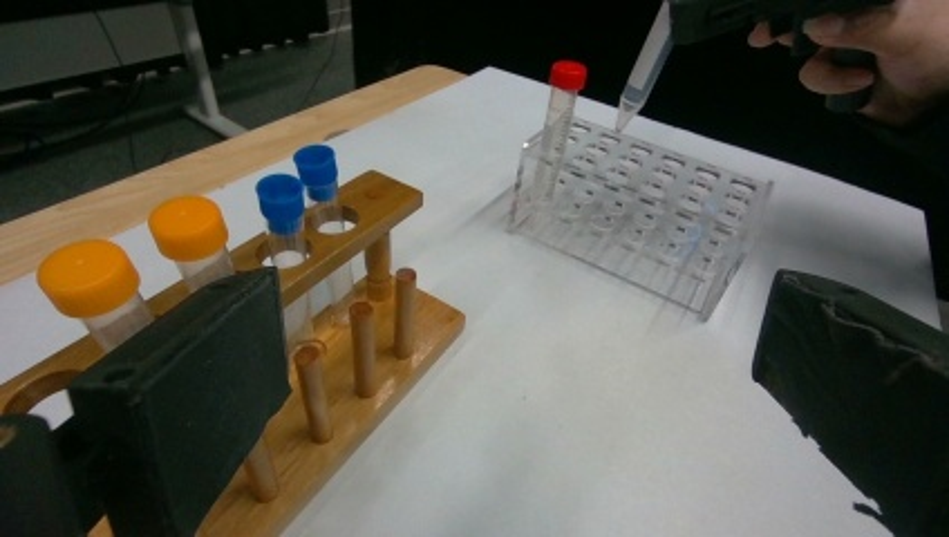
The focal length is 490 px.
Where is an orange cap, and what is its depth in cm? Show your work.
Location: (88, 274)
Edges: (70, 243), (104, 311)
Size in pixels = √((104 - 70)² + (311 - 243)²) = 76 px
Physical size ≈ 2.2 cm
Distance from the camera = focal length × physical size / size in pixels = 490 × 2.2 / 76 = 14.2 cm
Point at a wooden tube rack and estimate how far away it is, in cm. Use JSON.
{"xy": [381, 200], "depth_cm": 23.9}
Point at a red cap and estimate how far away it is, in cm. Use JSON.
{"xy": [567, 72], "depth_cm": 29.0}
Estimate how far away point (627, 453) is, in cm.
24.3
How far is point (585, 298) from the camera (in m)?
0.326
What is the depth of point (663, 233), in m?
0.311
